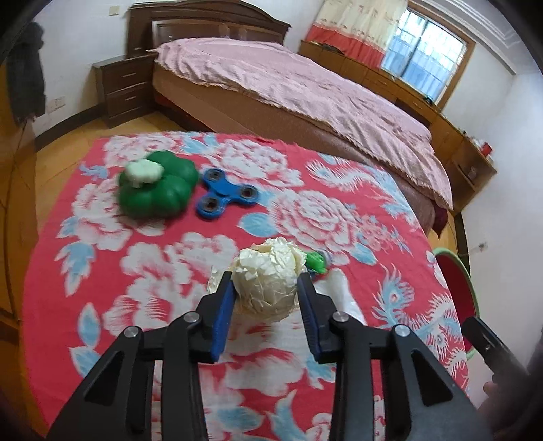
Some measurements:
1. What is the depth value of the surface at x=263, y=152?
30.2 cm
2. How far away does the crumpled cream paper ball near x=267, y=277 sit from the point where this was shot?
11.0 cm
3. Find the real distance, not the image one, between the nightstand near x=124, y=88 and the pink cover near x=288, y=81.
113.2 cm
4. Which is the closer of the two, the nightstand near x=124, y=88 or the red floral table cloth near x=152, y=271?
the red floral table cloth
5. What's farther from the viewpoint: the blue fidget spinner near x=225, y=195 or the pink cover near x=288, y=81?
the pink cover
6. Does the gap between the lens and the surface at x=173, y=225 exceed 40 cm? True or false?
false
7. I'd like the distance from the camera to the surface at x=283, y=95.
76.4 cm
